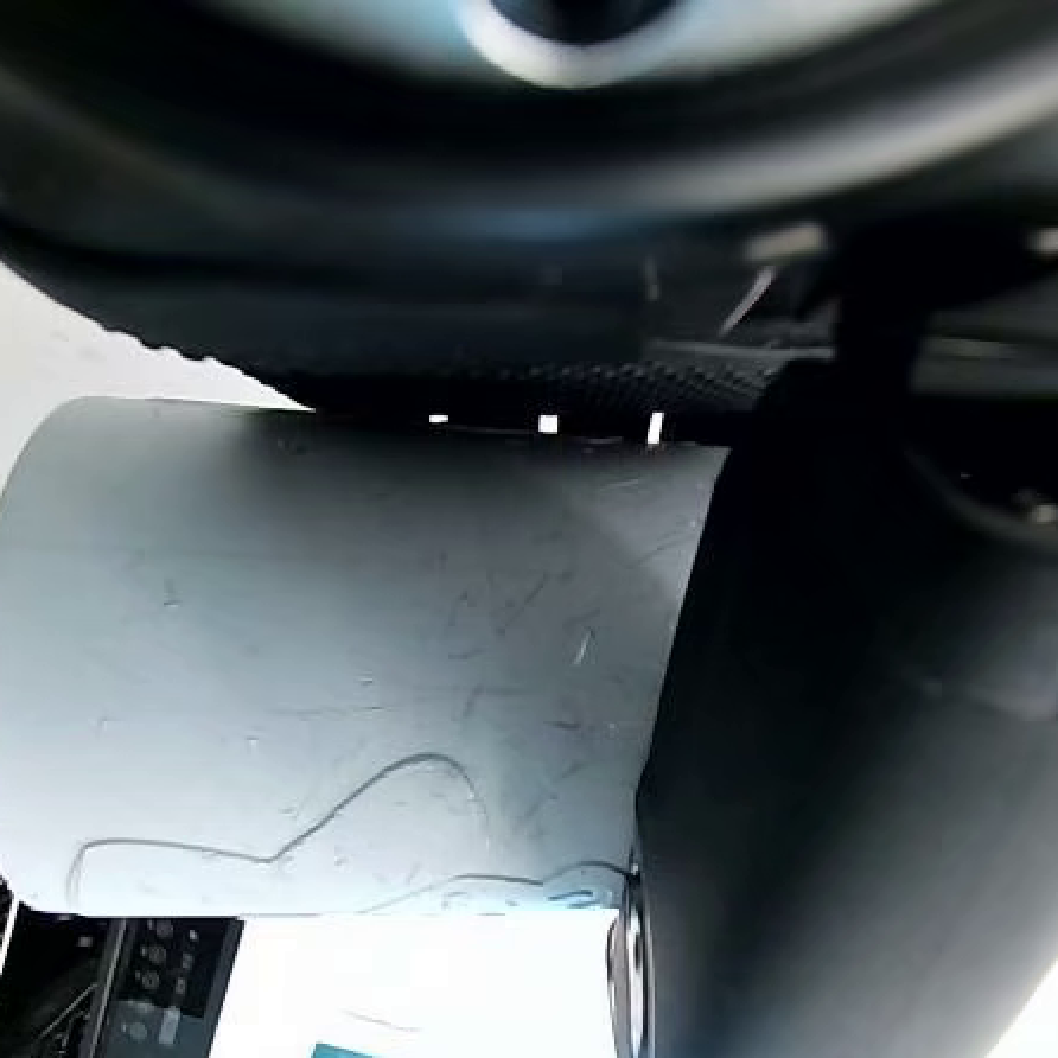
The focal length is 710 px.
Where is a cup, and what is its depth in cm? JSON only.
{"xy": [333, 677], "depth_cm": 7.6}
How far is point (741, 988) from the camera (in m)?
0.061
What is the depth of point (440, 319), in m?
0.053
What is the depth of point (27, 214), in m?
0.049
